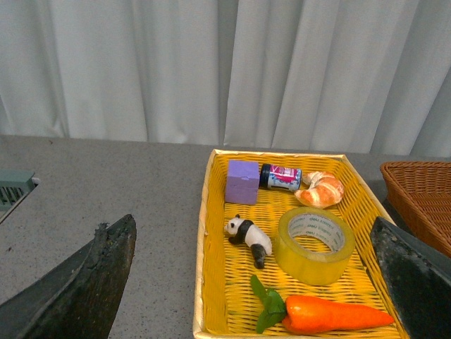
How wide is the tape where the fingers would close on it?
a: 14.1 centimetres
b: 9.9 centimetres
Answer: b
